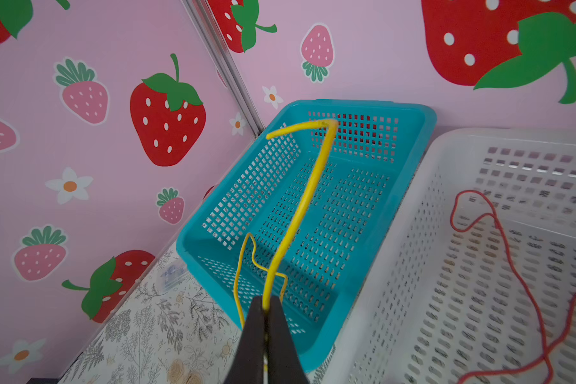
Operator: Starting from the teal basket near (384,130), which way in the image do you go to reach the white basket near (442,320): up or down?
Robot: down
Operator: Would you say the claw sits to the left of the white basket near (442,320)?
Robot: Yes
Operator: Thinking about the teal basket near (384,130), would the white basket near (442,320) need to go farther away from the camera or closer to the camera to end up in the same spot?
Robot: farther
Operator: Is the gripper to the left or right of the teal basket near (384,130) in the image?
Robot: left
